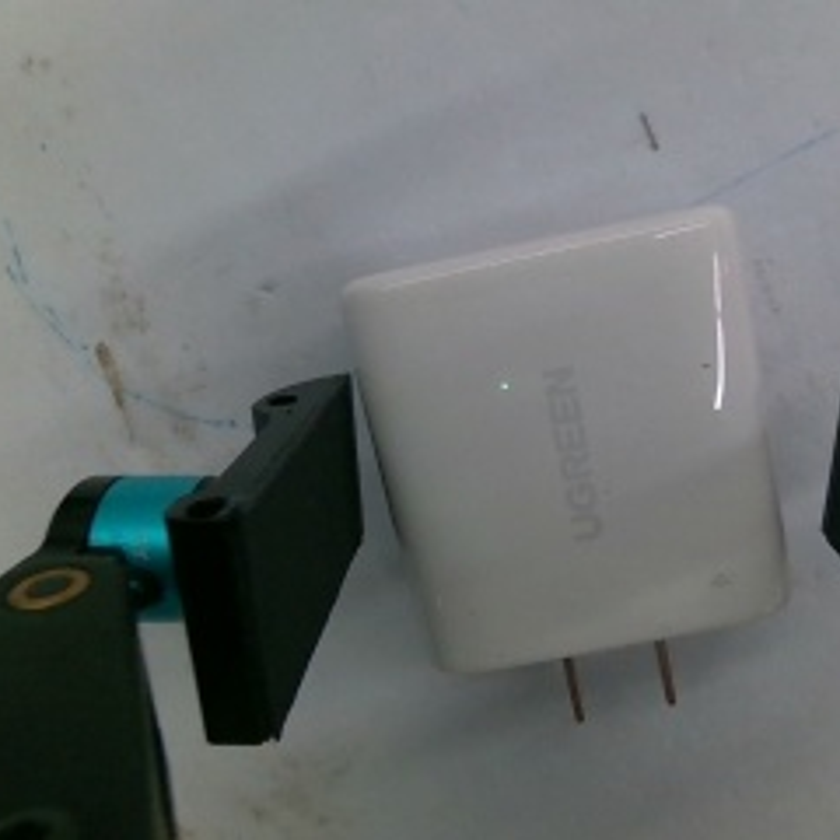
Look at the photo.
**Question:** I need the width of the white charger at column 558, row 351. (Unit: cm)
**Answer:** 4cm

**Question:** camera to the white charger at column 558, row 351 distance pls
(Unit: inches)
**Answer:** 3in

